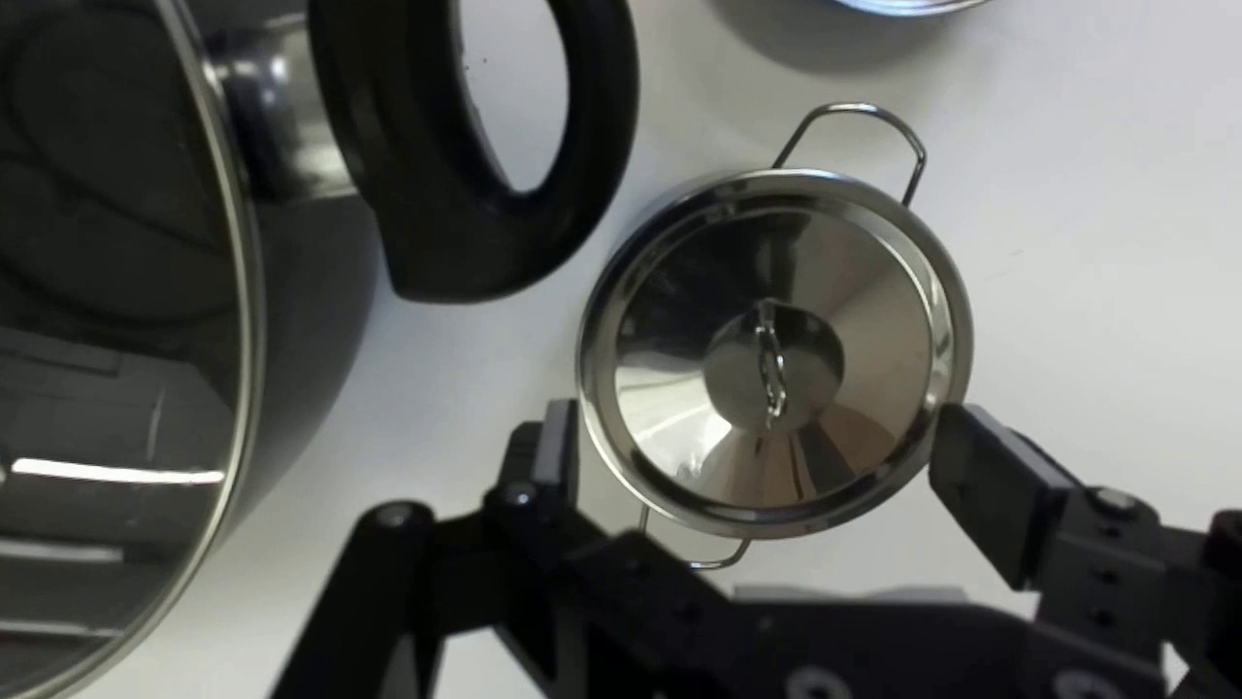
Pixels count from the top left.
> Determine if the steel pot at <179, 396> sits right or left of the small steel lid at <773, 346> in the picture.
left
> Is the small steel lid at <773, 346> wider than what fits between fingers that open to 0.2m?
no
> Thinking about the small steel lid at <773, 346>, would the steel pot at <179, 396> need to go farther away from the camera or closer to the camera to end up in the same spot?
closer
